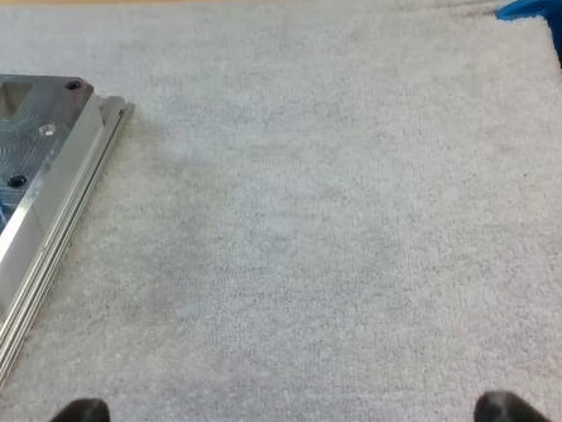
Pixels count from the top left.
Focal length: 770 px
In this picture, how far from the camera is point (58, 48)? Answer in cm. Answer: about 62.6 cm
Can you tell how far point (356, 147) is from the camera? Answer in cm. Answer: about 52.0 cm
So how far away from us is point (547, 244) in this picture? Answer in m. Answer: about 0.448 m
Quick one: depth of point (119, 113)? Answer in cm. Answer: about 54.2 cm
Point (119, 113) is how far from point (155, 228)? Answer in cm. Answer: about 11.5 cm
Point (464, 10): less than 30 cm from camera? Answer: nope
